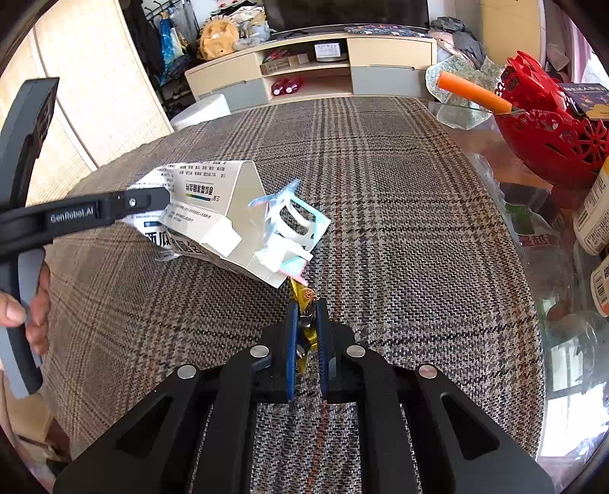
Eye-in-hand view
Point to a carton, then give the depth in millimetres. column 212, row 193, 131 mm
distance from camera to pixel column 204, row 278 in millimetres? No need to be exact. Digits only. 160
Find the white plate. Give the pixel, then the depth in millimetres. not in this picture
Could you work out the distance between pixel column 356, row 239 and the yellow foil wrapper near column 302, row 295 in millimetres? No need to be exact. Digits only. 60
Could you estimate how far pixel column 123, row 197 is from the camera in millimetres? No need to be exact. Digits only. 120
